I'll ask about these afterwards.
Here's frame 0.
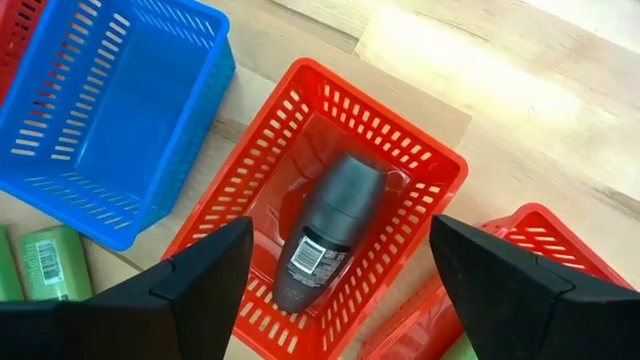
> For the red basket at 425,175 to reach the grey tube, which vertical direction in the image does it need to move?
down
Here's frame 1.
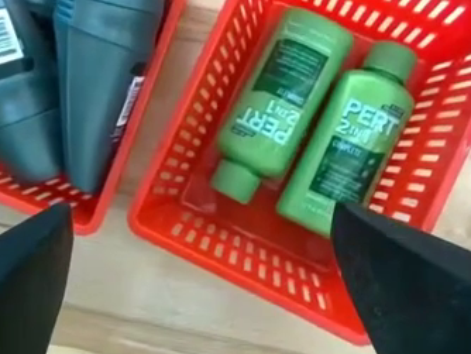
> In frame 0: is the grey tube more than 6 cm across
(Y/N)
N
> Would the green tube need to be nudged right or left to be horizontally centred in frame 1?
left
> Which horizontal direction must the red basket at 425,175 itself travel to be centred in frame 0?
left
